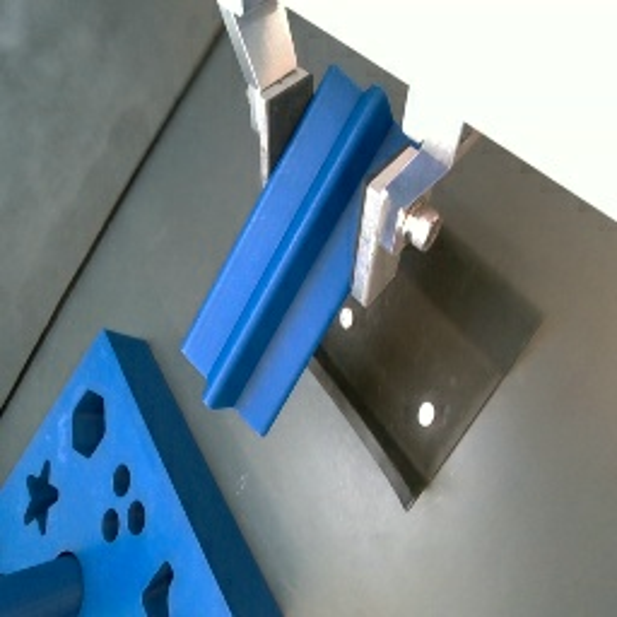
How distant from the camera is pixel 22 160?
383 mm

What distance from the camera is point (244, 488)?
0.30 m

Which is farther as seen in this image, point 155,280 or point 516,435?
point 155,280

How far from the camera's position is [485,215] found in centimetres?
26.5

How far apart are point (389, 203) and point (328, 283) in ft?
0.13

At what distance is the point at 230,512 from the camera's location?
306mm

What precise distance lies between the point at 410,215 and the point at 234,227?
0.874 ft

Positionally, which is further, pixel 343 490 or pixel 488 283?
pixel 343 490

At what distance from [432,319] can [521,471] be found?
0.291ft

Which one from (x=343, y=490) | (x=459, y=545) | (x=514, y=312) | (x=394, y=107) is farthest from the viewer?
(x=394, y=107)

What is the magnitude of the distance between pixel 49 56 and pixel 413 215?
416 millimetres

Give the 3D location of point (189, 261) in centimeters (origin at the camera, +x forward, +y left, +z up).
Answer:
(36.8, 10.9, 3.6)

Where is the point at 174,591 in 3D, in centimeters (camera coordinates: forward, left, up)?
(25.8, 8.7, -14.5)

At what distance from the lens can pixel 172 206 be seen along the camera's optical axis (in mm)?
389

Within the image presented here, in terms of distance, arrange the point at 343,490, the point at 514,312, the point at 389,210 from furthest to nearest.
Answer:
the point at 343,490 → the point at 514,312 → the point at 389,210

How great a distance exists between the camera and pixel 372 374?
271 mm

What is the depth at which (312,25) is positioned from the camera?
357 millimetres

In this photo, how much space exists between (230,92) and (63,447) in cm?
29.4

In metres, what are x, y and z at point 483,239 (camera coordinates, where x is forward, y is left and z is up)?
(0.263, -0.127, 0.038)

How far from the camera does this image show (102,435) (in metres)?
0.35

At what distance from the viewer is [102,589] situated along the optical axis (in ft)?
0.93

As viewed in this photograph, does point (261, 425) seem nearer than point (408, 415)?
Yes

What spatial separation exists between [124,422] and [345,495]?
17.9cm
